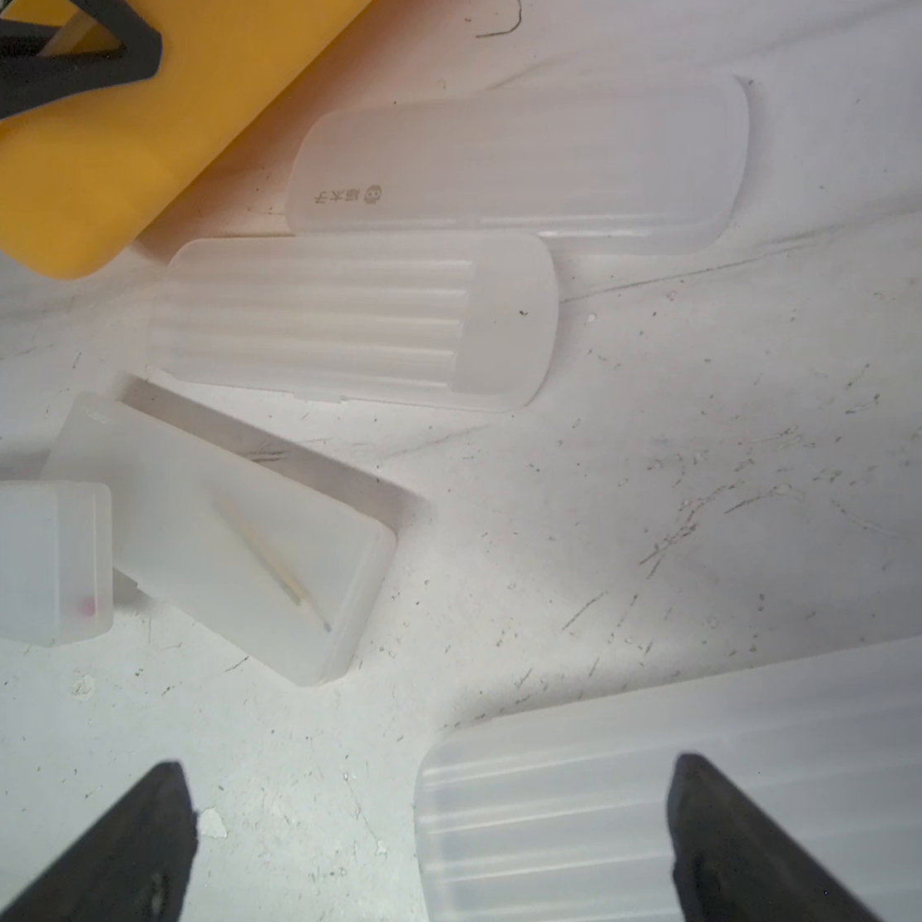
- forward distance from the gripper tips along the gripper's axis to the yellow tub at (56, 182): 8.3 inches
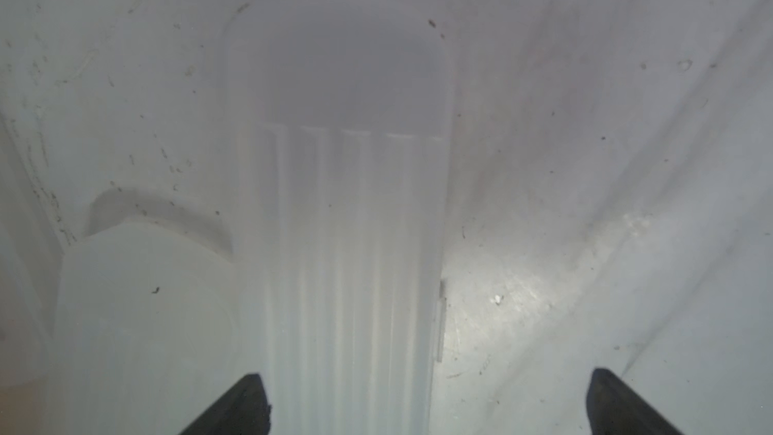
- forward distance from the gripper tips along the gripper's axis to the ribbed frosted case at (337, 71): 2.5 inches
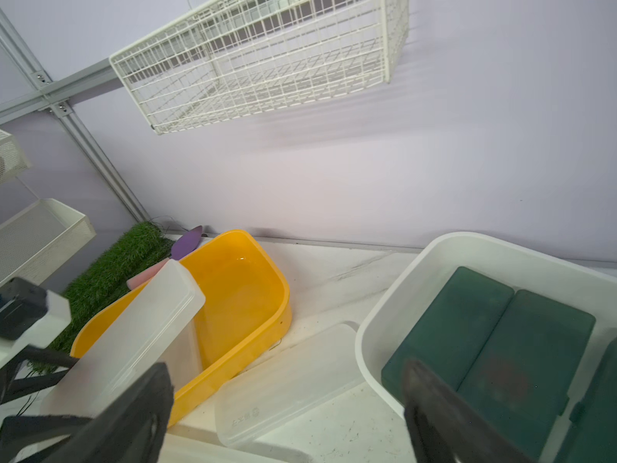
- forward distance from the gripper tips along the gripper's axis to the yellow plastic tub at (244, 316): 11.3 inches
